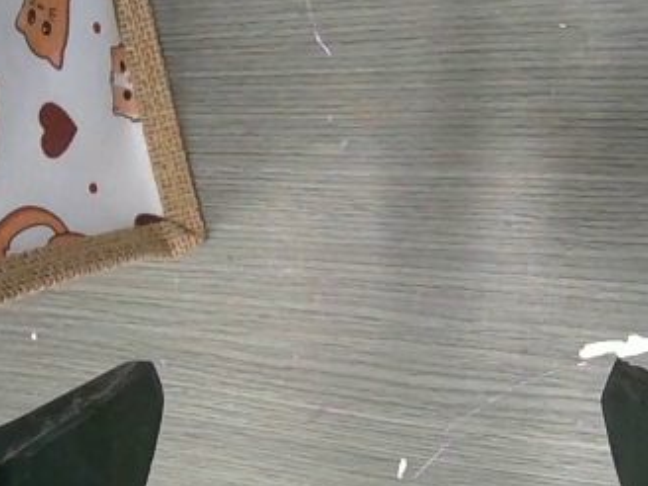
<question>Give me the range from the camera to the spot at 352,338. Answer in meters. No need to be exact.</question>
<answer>Approximately 0.26 meters</answer>
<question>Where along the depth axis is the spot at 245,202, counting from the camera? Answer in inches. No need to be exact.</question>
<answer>Approximately 10 inches</answer>
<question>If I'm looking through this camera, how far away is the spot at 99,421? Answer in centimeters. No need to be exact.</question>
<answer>Approximately 12 centimeters</answer>
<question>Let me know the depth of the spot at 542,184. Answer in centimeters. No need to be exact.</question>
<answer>Approximately 22 centimeters</answer>
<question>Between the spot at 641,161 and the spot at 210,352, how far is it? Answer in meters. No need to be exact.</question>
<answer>Approximately 0.16 meters</answer>
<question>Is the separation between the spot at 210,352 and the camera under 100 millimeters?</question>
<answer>Nope</answer>
